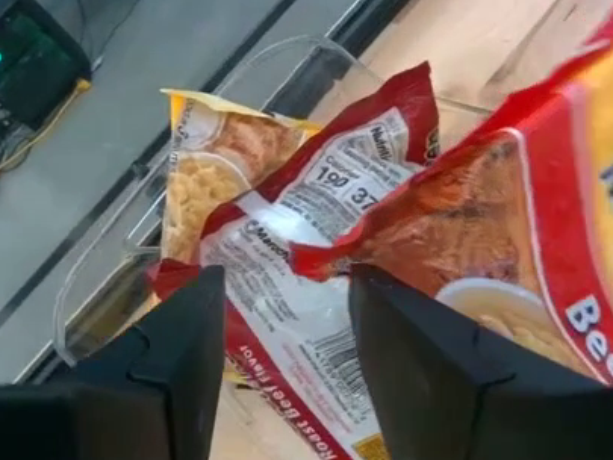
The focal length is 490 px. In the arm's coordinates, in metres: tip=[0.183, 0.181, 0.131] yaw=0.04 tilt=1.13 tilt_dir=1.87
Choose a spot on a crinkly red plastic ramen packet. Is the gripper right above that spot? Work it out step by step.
Crinkly red plastic ramen packet: pixel (398, 212)
Spot straight below the gripper: (443, 441)
Offset right in the picture: about 0.025 m (as if seen from straight overhead; perspective puts the point's pixel left of the landing spot)
Offset up in the picture: about 0.016 m
Picture right, in the arm's axes = (cos(yaw), sin(yaw)) = (cos(0.04), sin(0.04)) = (0.999, 0.040)
Picture up, in the arm's axes = (-sin(yaw), cos(yaw)) = (-0.040, 0.999)
Move = offset right * picture right + offset up * picture up = 0.025 * (0.999, 0.040) + 0.016 * (-0.040, 0.999) = (0.024, 0.017) m
New position = tip + move = (0.183, 0.181) + (0.024, 0.017) = (0.207, 0.198) m
Distance to move = sqrt(0.024^2 + 0.017^2) = 0.029 m
Lined up (within 0.02 m)? 0.029 >= 0.02, so no
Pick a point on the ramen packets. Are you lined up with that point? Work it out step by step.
Ramen packets: pixel (489, 212)
Spot straight below the gripper: (443, 441)
Offset right in the picture: about 0.044 m
Offset up in the picture: about 0.015 m
Picture right, in the arm's axes = (cos(yaw), sin(yaw)) = (cos(0.04), sin(0.04)) = (0.999, 0.040)
Picture up, in the arm's axes = (-sin(yaw), cos(yaw)) = (-0.040, 0.999)
Move = offset right * picture right + offset up * picture up = 0.044 * (0.999, 0.040) + 0.015 * (-0.040, 0.999) = (0.043, 0.017) m
New position = tip + move = (0.183, 0.181) + (0.043, 0.017) = (0.226, 0.198) m
Distance to move = sqrt(0.043^2 + 0.017^2) = 0.046 m
Lined up (within 0.02 m)? 0.046 >= 0.02, so no
